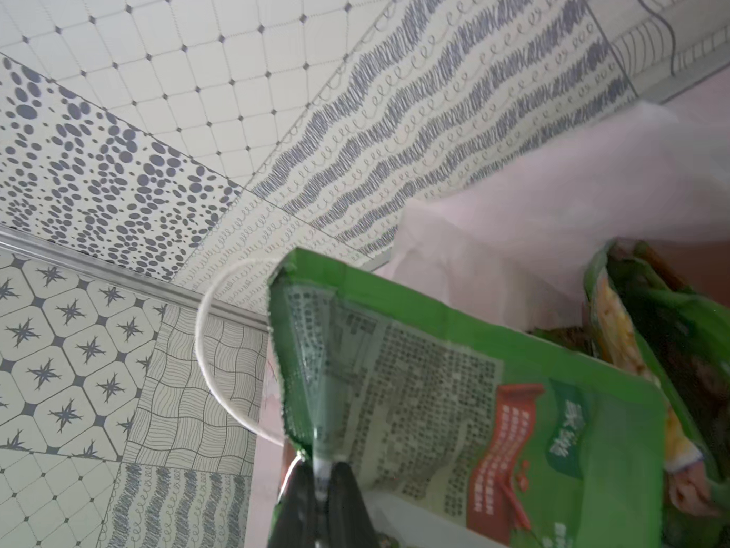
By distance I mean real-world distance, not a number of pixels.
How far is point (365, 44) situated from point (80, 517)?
0.79 m

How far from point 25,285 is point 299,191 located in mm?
565

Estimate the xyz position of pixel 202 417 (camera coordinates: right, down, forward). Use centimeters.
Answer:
(-36.4, 29.6, 73.7)

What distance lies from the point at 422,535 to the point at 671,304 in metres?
0.16

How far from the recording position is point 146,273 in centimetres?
72.0

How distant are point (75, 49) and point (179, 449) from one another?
66.1 centimetres

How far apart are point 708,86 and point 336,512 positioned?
0.49 m

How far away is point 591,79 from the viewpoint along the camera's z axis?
41.6 cm

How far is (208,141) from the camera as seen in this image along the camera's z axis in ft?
1.49

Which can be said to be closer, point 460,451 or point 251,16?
point 460,451

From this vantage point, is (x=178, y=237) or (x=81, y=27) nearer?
(x=81, y=27)

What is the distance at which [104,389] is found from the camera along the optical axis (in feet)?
2.04

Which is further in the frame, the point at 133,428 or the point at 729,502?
the point at 133,428

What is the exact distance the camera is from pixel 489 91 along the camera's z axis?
42.0 cm

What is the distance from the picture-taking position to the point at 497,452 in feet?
0.39

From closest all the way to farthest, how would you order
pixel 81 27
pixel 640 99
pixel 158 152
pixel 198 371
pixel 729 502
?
pixel 729 502
pixel 81 27
pixel 640 99
pixel 158 152
pixel 198 371

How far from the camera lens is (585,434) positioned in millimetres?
135

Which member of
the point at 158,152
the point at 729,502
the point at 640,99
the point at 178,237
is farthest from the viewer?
the point at 178,237

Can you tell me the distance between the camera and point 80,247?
2.092 feet

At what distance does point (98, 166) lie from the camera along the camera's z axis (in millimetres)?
478

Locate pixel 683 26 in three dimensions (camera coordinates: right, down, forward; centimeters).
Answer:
(29.4, -21.6, 38.0)

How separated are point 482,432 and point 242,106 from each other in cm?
42.3

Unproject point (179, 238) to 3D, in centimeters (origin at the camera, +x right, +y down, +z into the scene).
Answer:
(-35.1, -6.2, 62.5)
